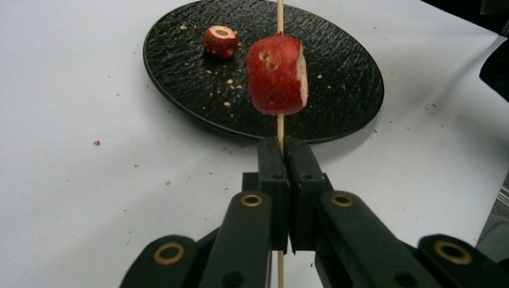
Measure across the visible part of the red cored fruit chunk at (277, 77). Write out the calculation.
Actual span ≈ 2.5 cm
Edge pixels: (277, 34), (277, 113)
Span in the image = 113 - 34 = 79 px
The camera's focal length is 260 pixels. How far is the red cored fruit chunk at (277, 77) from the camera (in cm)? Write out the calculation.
Depth = focal length · actual span / span in the image = 260 · 2.5 / 79 = 8.2 cm
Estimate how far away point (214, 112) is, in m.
0.18
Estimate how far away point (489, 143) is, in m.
0.23
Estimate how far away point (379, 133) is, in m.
0.22
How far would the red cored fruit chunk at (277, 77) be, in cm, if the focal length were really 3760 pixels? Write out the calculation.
Depth = focal length · actual span / span in the image = 3760 · 2.5 / 79 = 119.0 cm
